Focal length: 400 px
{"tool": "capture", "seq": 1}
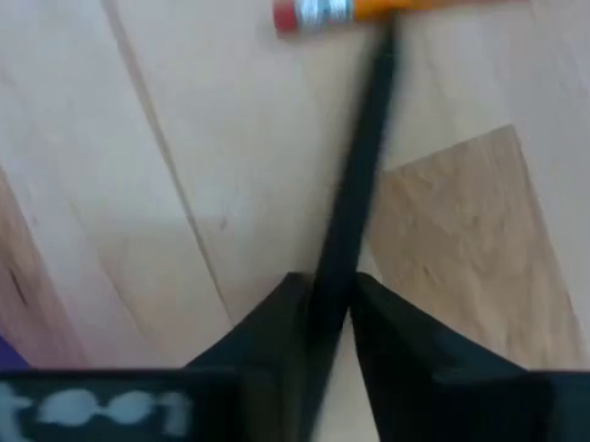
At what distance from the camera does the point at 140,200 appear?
The camera is 3.6 inches from the point at 140,200.
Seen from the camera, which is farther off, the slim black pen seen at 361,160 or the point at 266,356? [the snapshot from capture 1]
The slim black pen seen at 361,160, I'd say.
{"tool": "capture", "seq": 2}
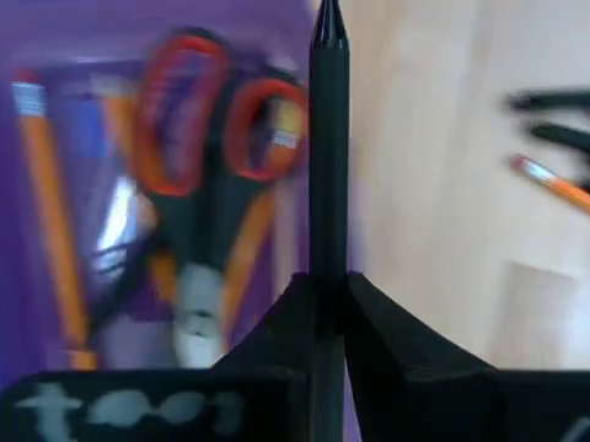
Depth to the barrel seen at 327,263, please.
It's 3.8 inches away.
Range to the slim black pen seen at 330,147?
Maybe 3.6 inches.
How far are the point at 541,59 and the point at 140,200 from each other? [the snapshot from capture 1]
Roughly 3.8 inches in a straight line.
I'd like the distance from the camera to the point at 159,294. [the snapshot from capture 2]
Close to 6.8 inches.
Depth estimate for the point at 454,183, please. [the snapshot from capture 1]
Looks like 3.5 inches.
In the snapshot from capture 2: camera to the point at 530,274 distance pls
It's about 8.3 inches away.
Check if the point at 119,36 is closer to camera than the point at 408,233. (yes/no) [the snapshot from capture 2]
yes
